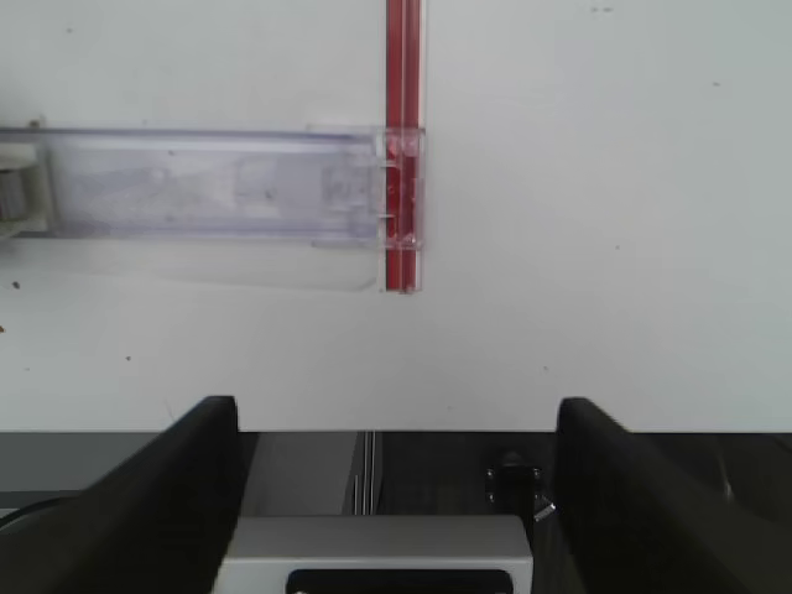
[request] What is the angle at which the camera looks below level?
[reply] 69°.
